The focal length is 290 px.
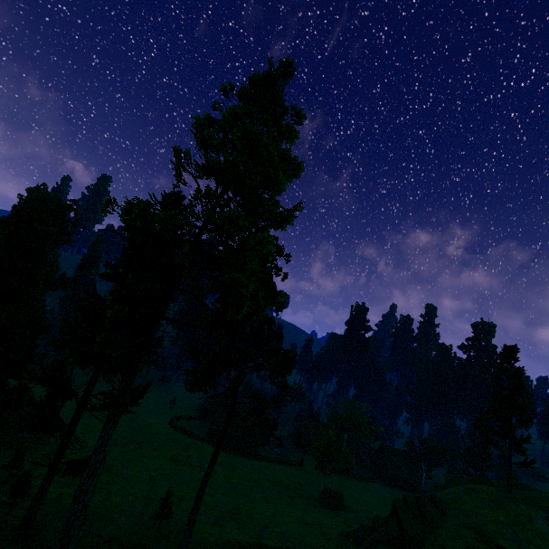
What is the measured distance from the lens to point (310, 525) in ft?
117

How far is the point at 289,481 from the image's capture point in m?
52.9

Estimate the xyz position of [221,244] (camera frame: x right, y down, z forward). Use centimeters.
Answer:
(-437, -253, 2393)

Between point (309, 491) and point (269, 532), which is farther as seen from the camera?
point (309, 491)

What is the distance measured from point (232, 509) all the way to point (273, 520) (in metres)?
5.61

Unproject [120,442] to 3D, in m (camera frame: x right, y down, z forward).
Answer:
(-26.09, 28.48, 49.88)

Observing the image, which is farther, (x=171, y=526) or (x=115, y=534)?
(x=171, y=526)

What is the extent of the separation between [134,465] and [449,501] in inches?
1641

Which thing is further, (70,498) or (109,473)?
(109,473)

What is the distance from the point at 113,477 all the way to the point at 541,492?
54.9m

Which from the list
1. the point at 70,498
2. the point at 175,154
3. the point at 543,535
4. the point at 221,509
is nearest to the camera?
the point at 175,154

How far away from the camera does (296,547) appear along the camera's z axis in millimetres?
29977

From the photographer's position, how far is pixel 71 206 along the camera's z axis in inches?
2110

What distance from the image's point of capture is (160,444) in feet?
171

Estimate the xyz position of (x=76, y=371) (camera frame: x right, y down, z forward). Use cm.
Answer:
(-5373, 2608, 7973)

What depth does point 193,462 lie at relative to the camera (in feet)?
162

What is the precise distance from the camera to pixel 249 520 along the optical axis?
35621mm

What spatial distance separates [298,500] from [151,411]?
4369 cm

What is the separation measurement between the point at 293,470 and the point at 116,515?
3845 centimetres

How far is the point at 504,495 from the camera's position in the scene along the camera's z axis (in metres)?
31.4

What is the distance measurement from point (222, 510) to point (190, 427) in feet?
127

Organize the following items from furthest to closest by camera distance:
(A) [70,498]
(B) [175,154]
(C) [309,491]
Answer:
(C) [309,491] → (A) [70,498] → (B) [175,154]

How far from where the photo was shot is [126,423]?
5948 centimetres
